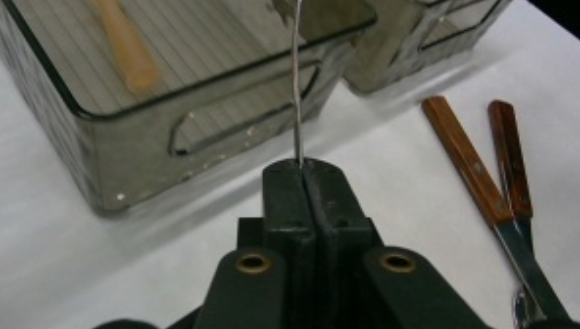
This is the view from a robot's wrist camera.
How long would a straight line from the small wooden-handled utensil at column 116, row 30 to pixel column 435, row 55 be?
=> 22.5 cm
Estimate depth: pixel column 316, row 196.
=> 9.0 cm
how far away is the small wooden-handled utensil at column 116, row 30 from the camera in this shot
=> 24.8 cm
